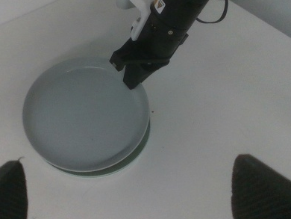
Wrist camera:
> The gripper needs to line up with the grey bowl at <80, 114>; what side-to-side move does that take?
Left by 6.3 cm.
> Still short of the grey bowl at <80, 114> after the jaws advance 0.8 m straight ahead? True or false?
False.
